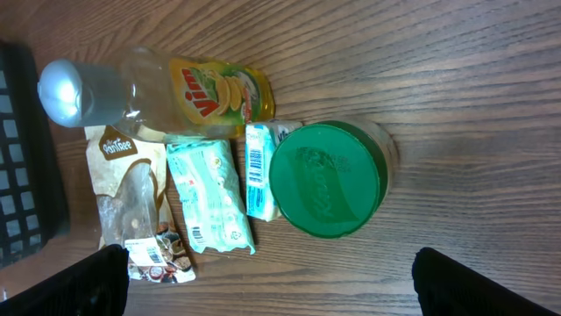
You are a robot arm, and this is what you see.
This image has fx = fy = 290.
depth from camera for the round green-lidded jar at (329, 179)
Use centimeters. 15.7 cm
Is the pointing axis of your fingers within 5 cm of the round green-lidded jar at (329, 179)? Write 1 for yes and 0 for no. 1
